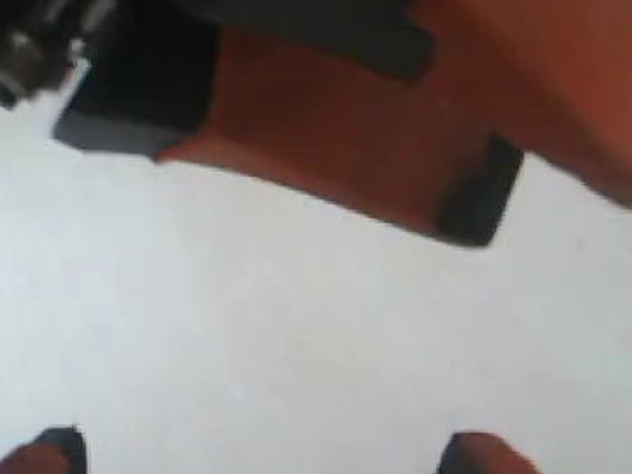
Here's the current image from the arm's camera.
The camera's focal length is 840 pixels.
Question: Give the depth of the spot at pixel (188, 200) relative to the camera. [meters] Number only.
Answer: 0.382

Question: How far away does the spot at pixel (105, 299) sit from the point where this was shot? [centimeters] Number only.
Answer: 34.1

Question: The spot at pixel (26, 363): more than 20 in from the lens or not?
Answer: no

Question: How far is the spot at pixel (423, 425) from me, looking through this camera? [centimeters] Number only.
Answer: 32.5

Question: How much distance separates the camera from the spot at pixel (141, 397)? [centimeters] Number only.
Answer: 31.4

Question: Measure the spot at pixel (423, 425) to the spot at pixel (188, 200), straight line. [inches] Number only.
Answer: 5.7

